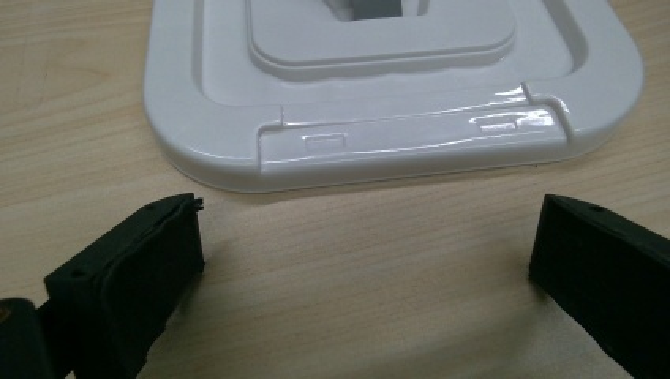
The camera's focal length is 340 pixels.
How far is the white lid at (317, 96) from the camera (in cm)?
10.9
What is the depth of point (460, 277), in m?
0.096
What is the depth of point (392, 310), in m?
0.092
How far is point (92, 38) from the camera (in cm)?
13.9
